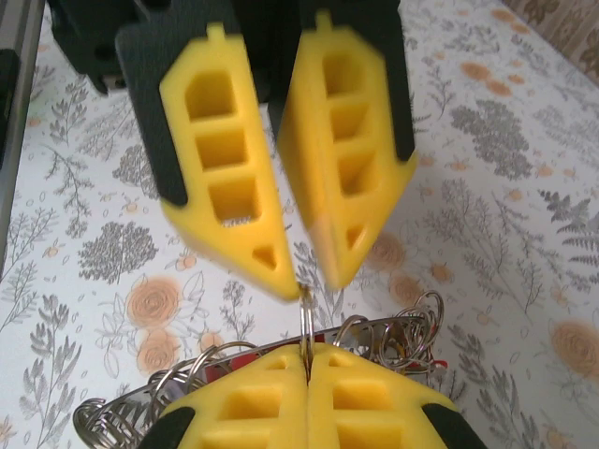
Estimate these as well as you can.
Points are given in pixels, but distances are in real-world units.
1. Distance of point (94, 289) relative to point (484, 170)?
About 389 mm.
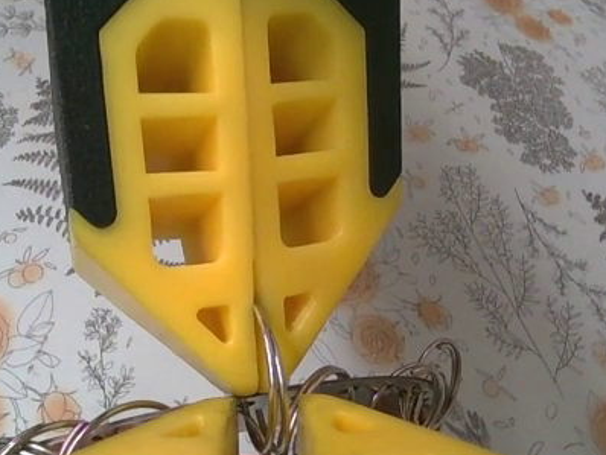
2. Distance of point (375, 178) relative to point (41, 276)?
About 250 mm.
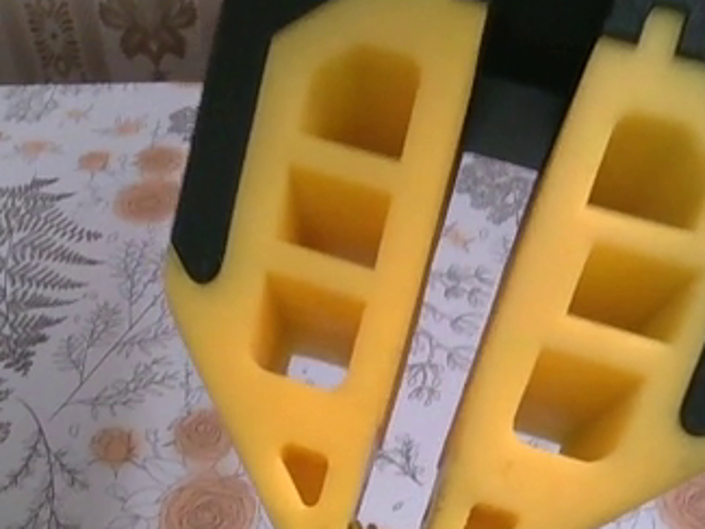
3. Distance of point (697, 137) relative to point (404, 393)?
About 307 mm.
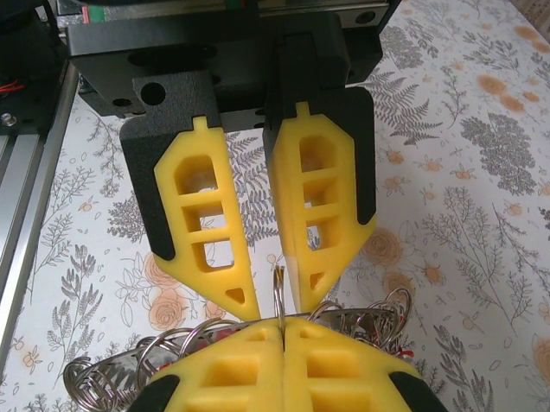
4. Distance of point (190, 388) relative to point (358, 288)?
About 256 mm.
